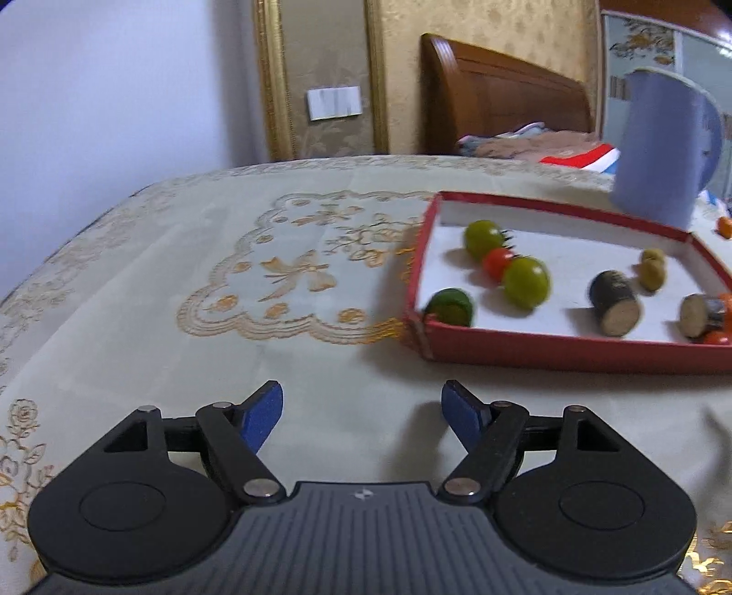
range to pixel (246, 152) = 86.0 cm
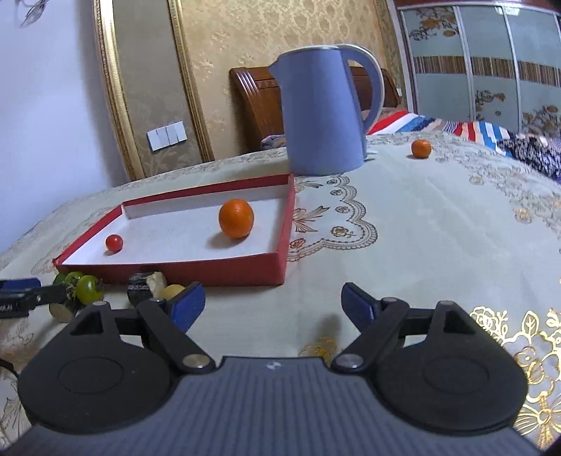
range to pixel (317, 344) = 15.6 cm
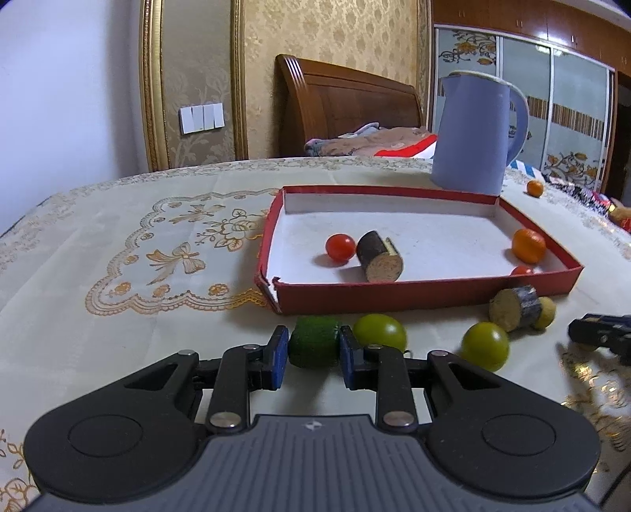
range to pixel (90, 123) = 62.4 cm
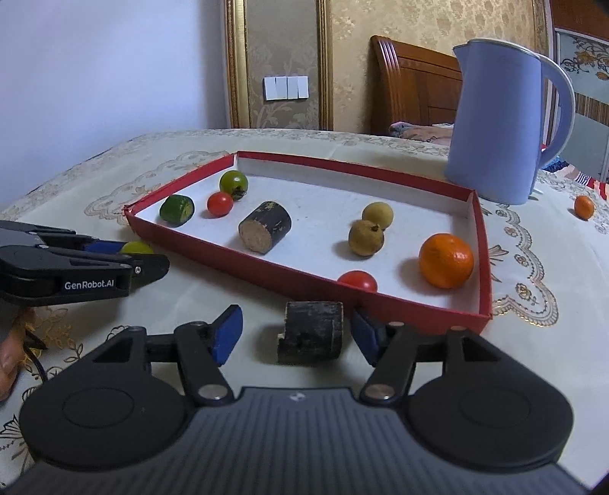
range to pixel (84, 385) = 4.7 cm
